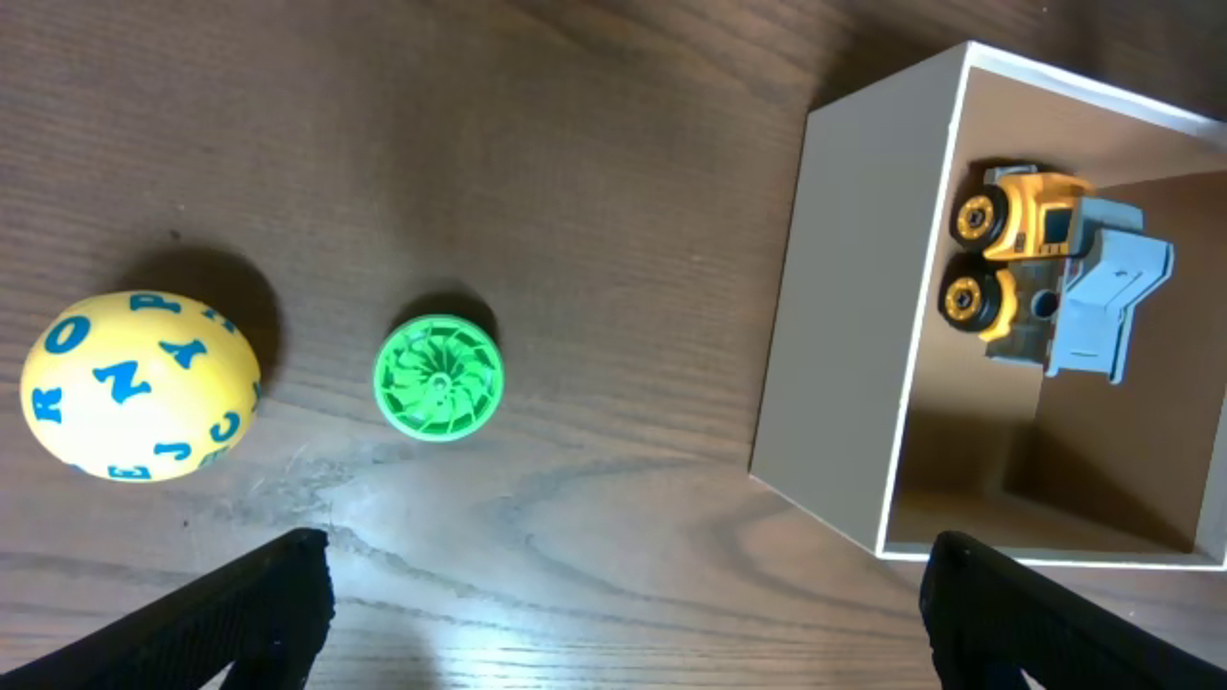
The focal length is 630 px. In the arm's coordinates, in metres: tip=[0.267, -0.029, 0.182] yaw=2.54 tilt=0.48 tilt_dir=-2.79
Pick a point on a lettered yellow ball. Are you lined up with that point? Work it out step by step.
Lettered yellow ball: pixel (140, 384)
Going straight down, the gripper lands at: (497, 399)
Offset right in the picture ≈ -0.112 m
Offset up in the picture ≈ 0.014 m
Picture right, in the arm's axes = (cos(yaw), sin(yaw)) = (cos(2.54), sin(2.54)) = (-0.824, 0.566)
Picture up, in the arm's axes = (-sin(yaw), cos(yaw)) = (-0.566, -0.824)
Move = offset right * picture right + offset up * picture up = -0.112 * (-0.824, 0.566) + 0.014 * (-0.566, -0.824) = (0.084, -0.075) m
New position = tip + move = (0.267, -0.029) + (0.084, -0.075) = (0.351, -0.104) m
Length of the move = sqrt(0.084^2 + (-0.075)^2) = 0.113 m
Lined up (within 0.02 m)? 0.113 >= 0.02, so no
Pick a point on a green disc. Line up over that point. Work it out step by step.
Green disc: pixel (439, 376)
Going straight down, the gripper lands at: (497, 399)
Offset right in the picture ≈ -0.023 m
Offset up in the picture ≈ 0.010 m
Picture right, in the arm's axes = (cos(yaw), sin(yaw)) = (cos(2.54), sin(2.54)) = (-0.824, 0.566)
Picture up, in the arm's axes = (-sin(yaw), cos(yaw)) = (-0.566, -0.824)
Move = offset right * picture right + offset up * picture up = -0.023 * (-0.824, 0.566) + 0.010 * (-0.566, -0.824) = (0.013, -0.021) m
New position = tip + move = (0.267, -0.029) + (0.013, -0.021) = (0.280, -0.050) m
Length of the move = sqrt(0.013^2 + (-0.021)^2) = 0.025 m
Lined up to begin with (within 0.02 m)? 0.025 >= 0.02, so no
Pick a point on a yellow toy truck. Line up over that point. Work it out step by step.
Yellow toy truck: pixel (1047, 269)
Going straight down, the gripper lands at: (497, 399)
Offset right in the picture ≈ 0.256 m
Offset up in the picture ≈ 0.058 m
Picture right, in the arm's axes = (cos(yaw), sin(yaw)) = (cos(2.54), sin(2.54)) = (-0.824, 0.566)
Picture up, in the arm's axes = (-sin(yaw), cos(yaw)) = (-0.566, -0.824)
Move = offset right * picture right + offset up * picture up = 0.256 * (-0.824, 0.566) + 0.058 * (-0.566, -0.824) = (-0.244, 0.097) m
New position = tip + move = (0.267, -0.029) + (-0.244, 0.097) = (0.023, 0.068) m
Length of the move = sqrt((-0.244)^2 + 0.097^2) = 0.263 m
Lined up to begin with (within 0.02 m)? 0.263 >= 0.02, so no
